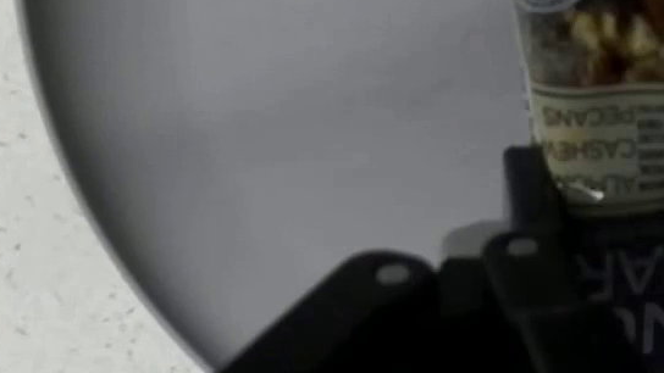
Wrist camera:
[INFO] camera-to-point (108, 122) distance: 224 millimetres
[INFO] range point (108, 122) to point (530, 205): 120 millimetres
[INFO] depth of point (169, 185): 229 millimetres
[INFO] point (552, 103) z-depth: 146 millimetres
